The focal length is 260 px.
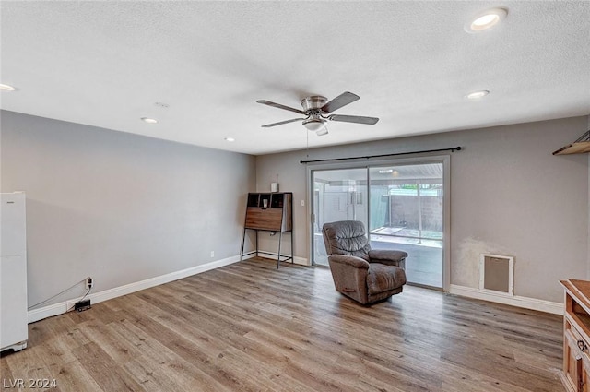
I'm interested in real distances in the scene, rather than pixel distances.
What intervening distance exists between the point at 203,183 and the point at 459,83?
4.34 m

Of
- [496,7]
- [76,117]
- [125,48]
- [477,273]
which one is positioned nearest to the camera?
[496,7]

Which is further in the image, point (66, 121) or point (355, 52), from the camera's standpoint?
point (66, 121)

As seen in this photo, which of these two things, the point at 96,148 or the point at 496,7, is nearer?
the point at 496,7

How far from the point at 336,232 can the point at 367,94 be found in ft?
7.31

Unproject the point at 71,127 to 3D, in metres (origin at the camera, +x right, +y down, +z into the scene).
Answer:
(-2.91, -0.89, 3.35)

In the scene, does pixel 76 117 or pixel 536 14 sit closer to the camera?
pixel 536 14

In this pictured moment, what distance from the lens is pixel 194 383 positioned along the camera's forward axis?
206 cm

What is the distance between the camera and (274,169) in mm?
5887

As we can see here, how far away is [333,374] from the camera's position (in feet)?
7.07

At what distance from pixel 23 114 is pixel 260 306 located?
3640 mm

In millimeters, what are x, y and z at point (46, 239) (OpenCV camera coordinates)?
(-3024, 527, 3131)

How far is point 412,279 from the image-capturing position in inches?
168

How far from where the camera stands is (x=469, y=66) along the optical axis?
1.86 meters

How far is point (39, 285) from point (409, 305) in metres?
4.62

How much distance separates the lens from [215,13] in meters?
1.31

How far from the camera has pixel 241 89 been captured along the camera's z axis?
88.3 inches

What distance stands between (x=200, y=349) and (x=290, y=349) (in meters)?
0.88

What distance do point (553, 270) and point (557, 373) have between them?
161 centimetres

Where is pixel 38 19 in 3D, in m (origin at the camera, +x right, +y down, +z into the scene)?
(-1.36, -0.93, 1.36)

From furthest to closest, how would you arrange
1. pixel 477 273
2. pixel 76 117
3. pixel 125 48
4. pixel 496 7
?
1. pixel 477 273
2. pixel 76 117
3. pixel 125 48
4. pixel 496 7

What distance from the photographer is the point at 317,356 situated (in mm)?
2379

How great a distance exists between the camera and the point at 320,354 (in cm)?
241
